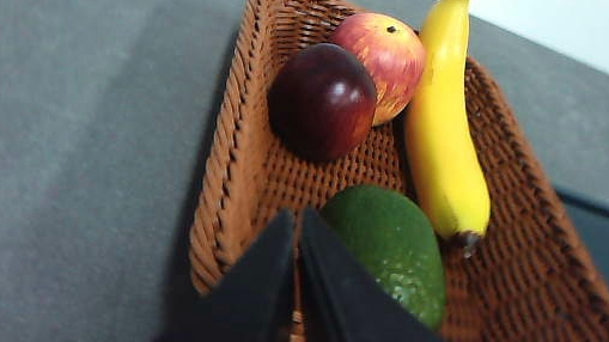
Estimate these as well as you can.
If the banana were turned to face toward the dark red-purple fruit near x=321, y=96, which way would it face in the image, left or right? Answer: left
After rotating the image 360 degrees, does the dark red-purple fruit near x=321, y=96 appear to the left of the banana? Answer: yes
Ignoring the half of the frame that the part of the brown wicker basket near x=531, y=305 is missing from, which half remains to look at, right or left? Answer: right
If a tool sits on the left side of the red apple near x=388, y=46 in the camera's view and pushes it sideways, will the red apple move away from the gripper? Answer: yes
